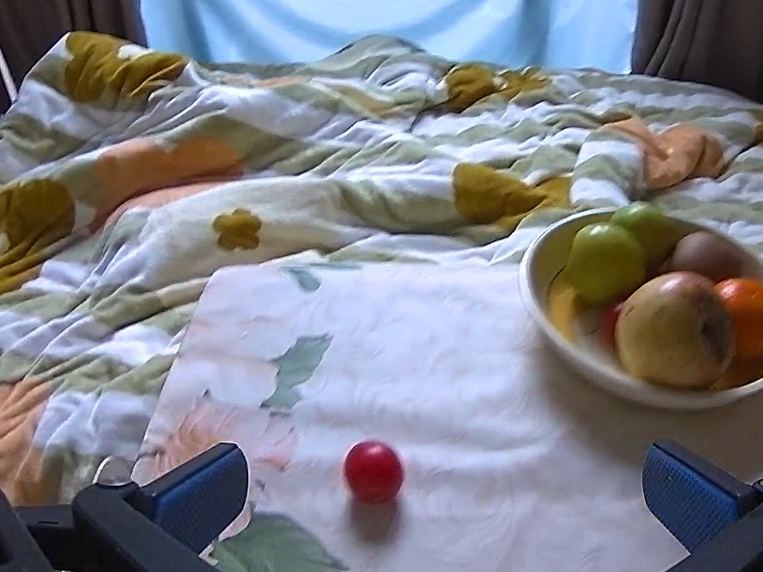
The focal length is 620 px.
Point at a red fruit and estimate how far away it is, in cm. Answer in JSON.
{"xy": [372, 471], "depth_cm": 29.2}
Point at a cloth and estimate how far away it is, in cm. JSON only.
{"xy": [445, 392], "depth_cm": 35.8}
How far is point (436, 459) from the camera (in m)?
0.322
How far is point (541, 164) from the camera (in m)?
0.931
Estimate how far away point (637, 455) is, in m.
0.322
